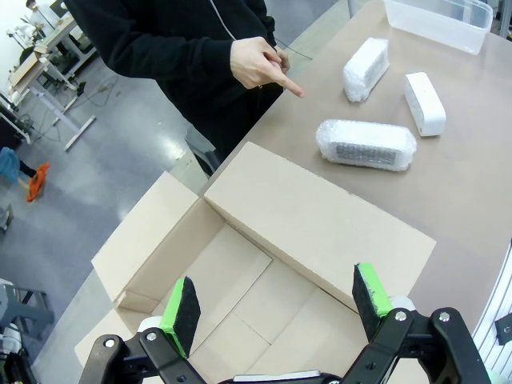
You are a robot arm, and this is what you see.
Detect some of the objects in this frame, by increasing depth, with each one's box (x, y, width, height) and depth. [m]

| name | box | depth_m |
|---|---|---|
| white desk | [203, 2, 309, 328] | 0.447 |
| bubble wrapped package | [316, 120, 101, 51] | 0.448 |
| white rectangular box | [405, 72, 41, 65] | 0.456 |
| open cardboard box | [75, 143, 360, 239] | 0.475 |
| clear plastic bin | [384, 0, 109, 54] | 0.497 |
| bubble wrapped package | [343, 38, 47, 64] | 0.550 |
| gray stool | [186, 127, 36, 50] | 1.332 |
| white desk | [12, 54, 84, 96] | 1.753 |
| orange shoe | [26, 163, 24, 39] | 2.439 |
| white desk | [35, 13, 61, 66] | 2.742 |

